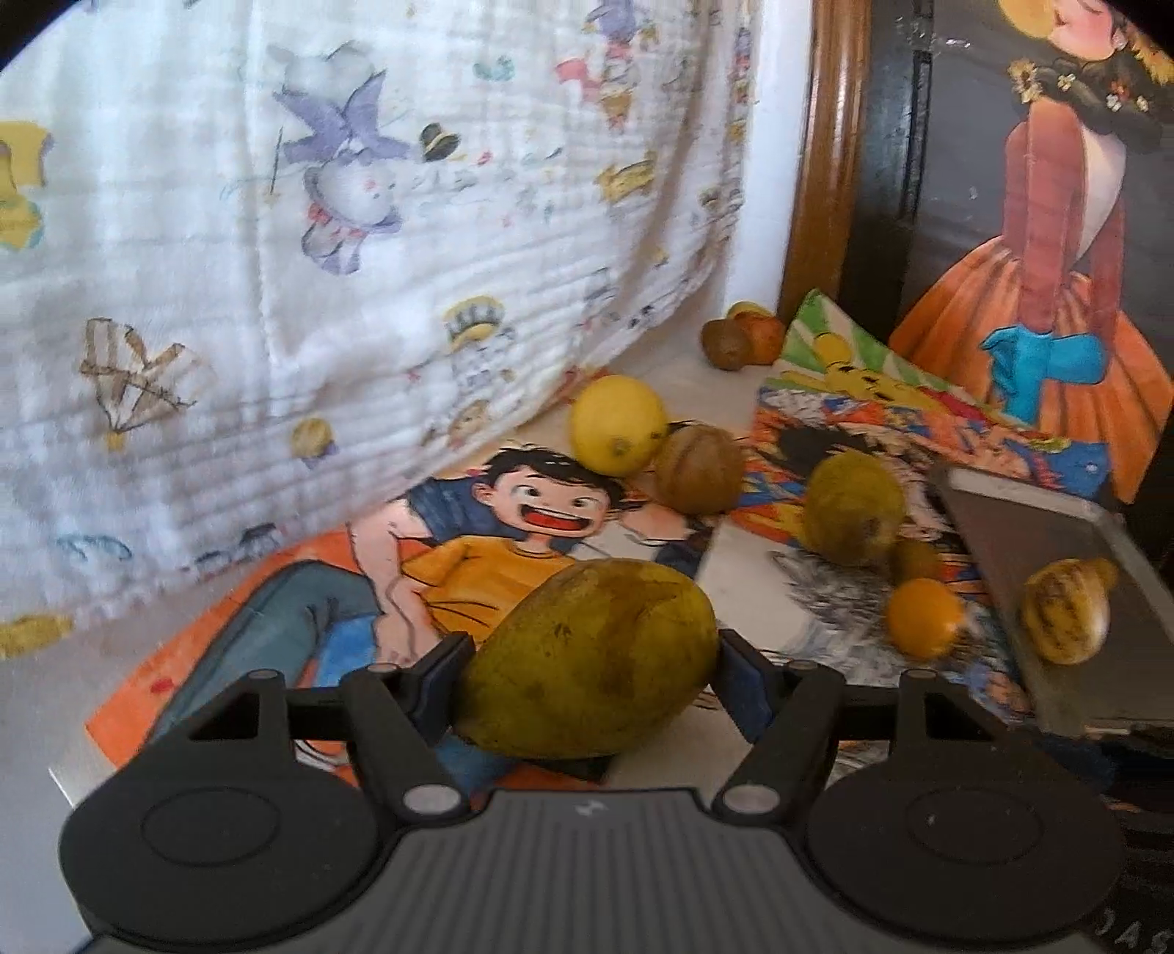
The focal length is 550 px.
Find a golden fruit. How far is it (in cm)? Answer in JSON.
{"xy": [617, 415], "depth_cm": 26.9}
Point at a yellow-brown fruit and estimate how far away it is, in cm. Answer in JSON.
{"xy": [698, 461], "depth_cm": 25.9}
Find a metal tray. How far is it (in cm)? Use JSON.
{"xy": [1017, 528], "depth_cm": 30.2}
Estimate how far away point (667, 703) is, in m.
0.119
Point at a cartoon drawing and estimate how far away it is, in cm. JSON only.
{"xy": [136, 389], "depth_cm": 9.4}
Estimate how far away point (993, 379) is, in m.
0.690
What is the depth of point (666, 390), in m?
0.435
